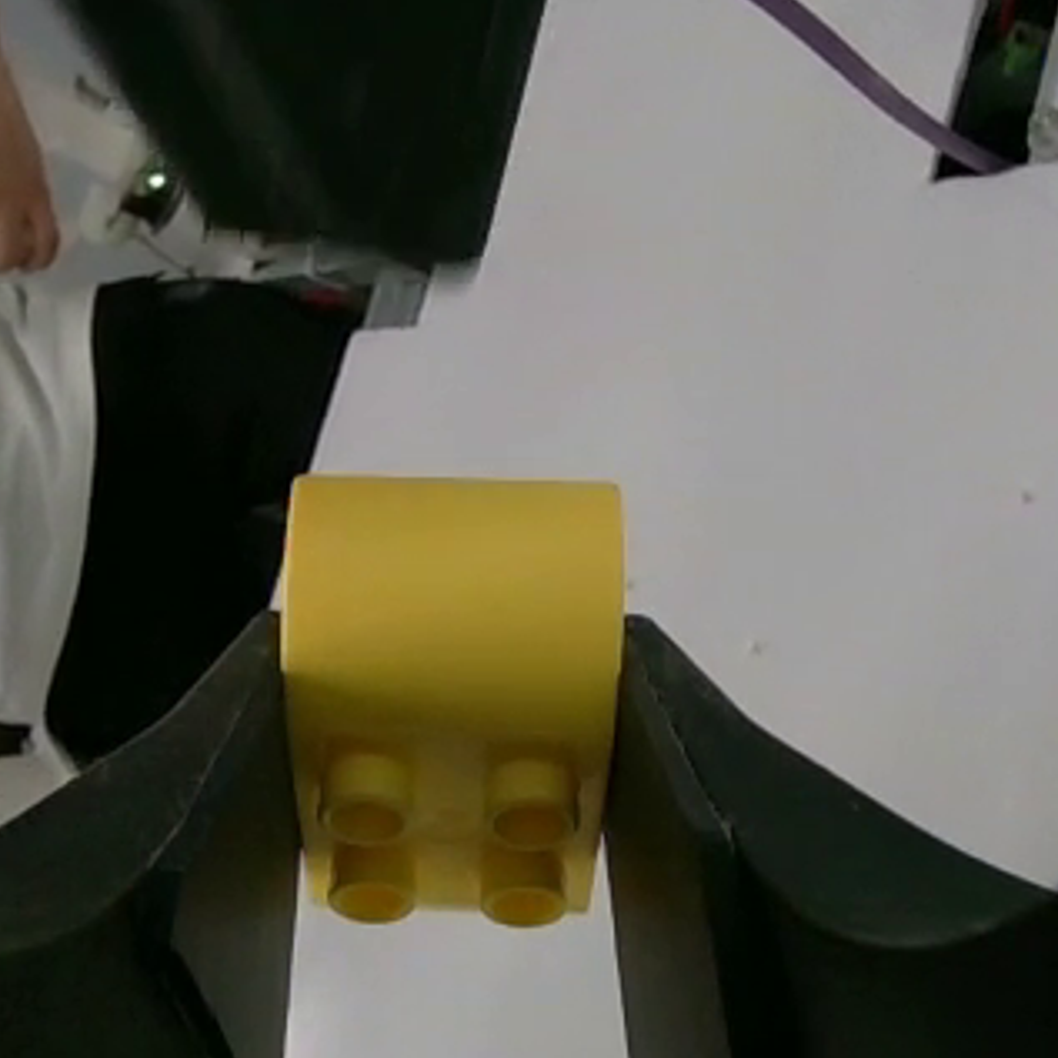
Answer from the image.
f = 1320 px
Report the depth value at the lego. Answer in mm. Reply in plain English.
Around 120 mm.
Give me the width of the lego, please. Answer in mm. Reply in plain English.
31 mm wide.
